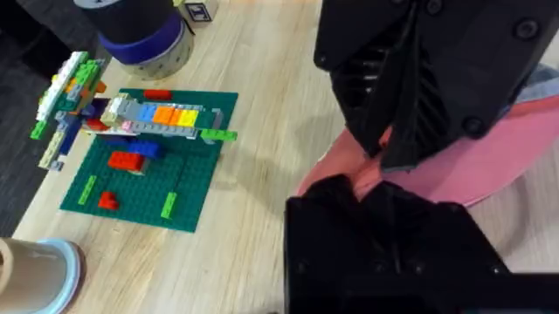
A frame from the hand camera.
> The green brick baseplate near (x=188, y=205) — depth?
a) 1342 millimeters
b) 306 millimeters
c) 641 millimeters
b
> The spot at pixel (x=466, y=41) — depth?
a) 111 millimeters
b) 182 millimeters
a
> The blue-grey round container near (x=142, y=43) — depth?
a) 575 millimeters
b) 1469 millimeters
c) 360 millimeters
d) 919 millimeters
c
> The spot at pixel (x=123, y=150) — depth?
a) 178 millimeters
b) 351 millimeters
b
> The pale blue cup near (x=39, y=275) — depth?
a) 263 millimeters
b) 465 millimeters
a
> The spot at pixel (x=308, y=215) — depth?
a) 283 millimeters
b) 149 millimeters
b
